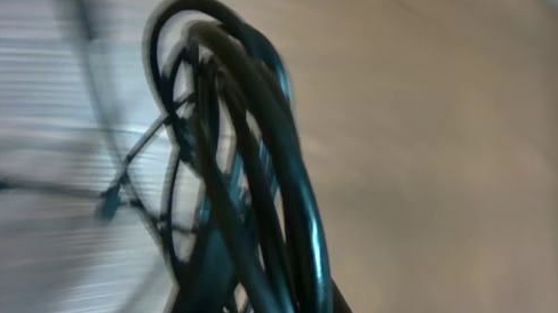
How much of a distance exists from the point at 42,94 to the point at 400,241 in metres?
0.42

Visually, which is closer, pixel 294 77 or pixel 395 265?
pixel 294 77

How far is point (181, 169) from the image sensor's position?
33.4 centimetres

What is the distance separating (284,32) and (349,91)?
10.7cm

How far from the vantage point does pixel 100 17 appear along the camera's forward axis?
306 millimetres

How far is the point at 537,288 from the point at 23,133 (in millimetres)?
865

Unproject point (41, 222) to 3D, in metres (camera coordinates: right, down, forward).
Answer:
(-0.169, 0.047, 0.279)

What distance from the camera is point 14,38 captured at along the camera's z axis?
0.28 metres

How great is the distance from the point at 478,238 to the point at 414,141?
0.739ft

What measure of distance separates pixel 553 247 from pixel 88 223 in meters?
0.88

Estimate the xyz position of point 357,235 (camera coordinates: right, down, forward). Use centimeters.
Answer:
(9.5, 9.6, 44.2)

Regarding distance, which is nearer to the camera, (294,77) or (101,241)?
(101,241)

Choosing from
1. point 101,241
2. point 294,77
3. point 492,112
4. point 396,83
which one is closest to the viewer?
point 101,241

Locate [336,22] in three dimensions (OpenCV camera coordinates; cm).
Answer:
(7.0, -16.0, 44.1)

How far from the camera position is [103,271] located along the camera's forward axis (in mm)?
297

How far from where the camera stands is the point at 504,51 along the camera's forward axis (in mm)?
663

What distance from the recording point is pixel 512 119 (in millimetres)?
668

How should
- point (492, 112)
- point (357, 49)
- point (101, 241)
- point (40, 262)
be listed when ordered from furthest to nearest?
point (492, 112) → point (357, 49) → point (101, 241) → point (40, 262)

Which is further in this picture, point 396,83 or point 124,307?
point 396,83

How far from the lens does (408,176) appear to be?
1.635 feet

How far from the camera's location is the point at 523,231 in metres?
0.67

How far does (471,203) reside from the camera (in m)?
0.58

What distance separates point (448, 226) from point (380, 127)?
205mm
